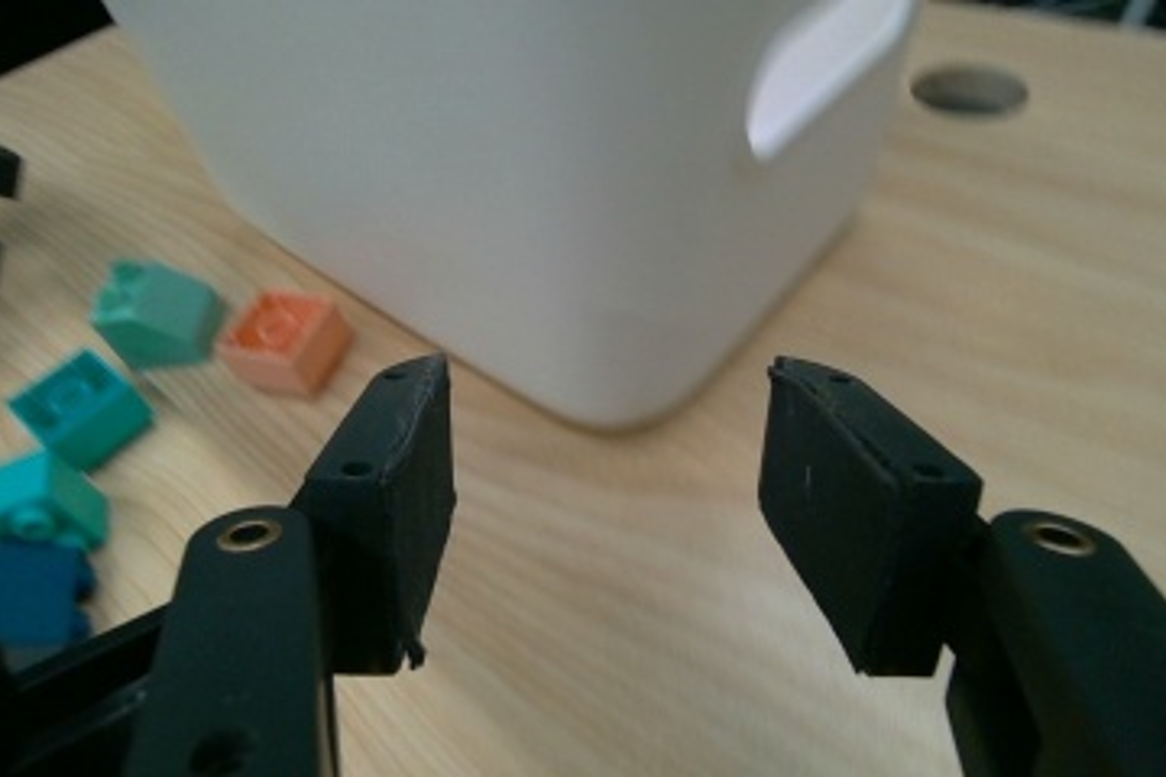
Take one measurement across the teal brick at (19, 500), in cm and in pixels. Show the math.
True size ~ 2.3 cm
Edge pixels: (19, 461), (19, 539)
Size in pixels = 539 - 461 = 78 px
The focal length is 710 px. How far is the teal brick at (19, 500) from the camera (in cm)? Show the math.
Distance from the camera = focal length * true size / size in pixels = 710 * 2.3 / 78 = 20.9 cm
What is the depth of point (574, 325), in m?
0.178
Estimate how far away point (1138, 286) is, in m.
0.237
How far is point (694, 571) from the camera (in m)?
0.193
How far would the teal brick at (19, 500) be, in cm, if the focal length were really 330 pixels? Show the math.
Distance from the camera = focal length * true size / size in pixels = 330 * 2.3 / 78 = 9.7 cm
